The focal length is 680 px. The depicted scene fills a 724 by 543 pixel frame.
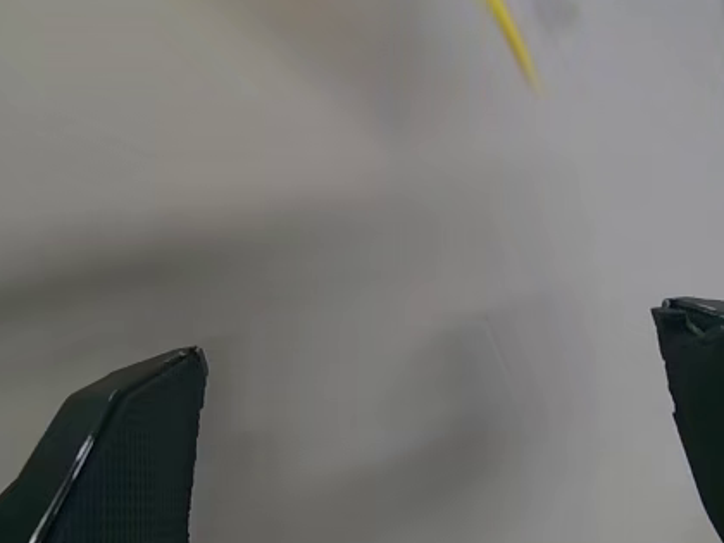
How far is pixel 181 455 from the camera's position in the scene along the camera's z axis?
0.09m

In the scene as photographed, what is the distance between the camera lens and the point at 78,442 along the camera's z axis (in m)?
0.07

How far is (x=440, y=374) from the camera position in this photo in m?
0.13

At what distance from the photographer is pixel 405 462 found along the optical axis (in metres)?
0.12

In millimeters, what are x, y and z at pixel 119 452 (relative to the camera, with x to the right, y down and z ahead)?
(-27, 20, 74)

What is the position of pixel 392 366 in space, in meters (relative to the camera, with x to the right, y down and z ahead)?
(0.006, 0.018, 0.130)

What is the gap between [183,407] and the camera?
9.3 centimetres

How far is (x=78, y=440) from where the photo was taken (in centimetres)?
7.0

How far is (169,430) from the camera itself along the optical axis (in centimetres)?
8.9

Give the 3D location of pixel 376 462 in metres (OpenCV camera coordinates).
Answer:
(0.002, 0.033, 0.116)

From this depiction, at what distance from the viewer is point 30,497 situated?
64 millimetres

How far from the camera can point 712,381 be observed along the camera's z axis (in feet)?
0.26

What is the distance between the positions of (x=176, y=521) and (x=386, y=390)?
0.161 ft
